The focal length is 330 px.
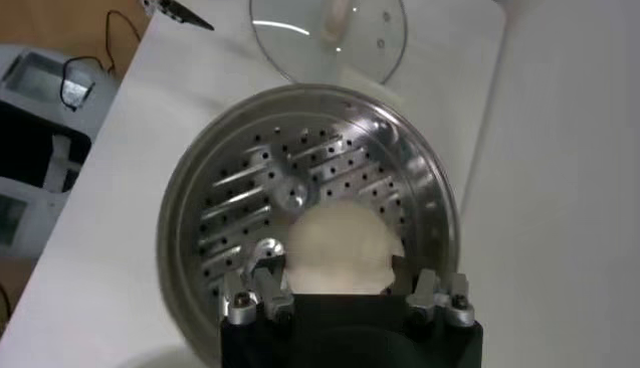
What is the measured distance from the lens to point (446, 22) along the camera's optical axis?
62.5 centimetres

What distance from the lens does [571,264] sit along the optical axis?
1.257 ft

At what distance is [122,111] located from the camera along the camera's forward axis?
47.9cm

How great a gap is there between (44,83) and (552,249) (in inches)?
50.09

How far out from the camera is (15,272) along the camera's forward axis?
33.67 inches

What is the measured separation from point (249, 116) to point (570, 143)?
0.426 metres

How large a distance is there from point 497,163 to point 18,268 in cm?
115.3

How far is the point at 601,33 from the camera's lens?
453mm

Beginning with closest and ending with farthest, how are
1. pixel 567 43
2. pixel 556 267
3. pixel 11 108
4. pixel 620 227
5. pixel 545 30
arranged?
pixel 620 227
pixel 556 267
pixel 567 43
pixel 545 30
pixel 11 108

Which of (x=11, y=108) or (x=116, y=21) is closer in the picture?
(x=11, y=108)

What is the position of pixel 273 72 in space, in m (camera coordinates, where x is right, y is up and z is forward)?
(-0.075, 0.180, 0.535)

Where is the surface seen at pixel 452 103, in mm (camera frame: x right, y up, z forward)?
(248, 151, 610)

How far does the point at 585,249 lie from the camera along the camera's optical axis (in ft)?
1.226

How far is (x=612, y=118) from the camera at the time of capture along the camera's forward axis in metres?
0.396

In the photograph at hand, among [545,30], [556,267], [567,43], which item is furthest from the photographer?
[545,30]

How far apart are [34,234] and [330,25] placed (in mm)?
915

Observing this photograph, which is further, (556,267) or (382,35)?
(382,35)

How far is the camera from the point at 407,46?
23.56 inches

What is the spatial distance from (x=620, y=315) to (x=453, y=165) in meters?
0.326

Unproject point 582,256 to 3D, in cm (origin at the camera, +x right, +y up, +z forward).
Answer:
(30.4, -8.4, 37.4)

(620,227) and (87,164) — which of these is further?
(87,164)

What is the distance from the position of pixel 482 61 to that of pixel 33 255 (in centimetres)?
116.3

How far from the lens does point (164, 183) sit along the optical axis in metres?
0.481
